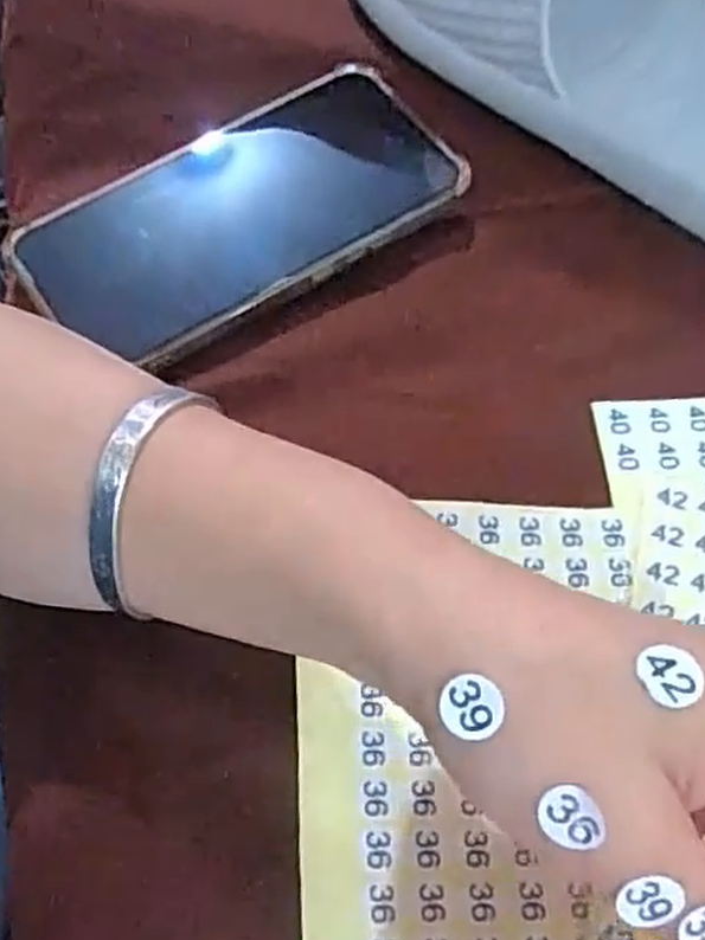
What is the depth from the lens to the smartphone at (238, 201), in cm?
33.3
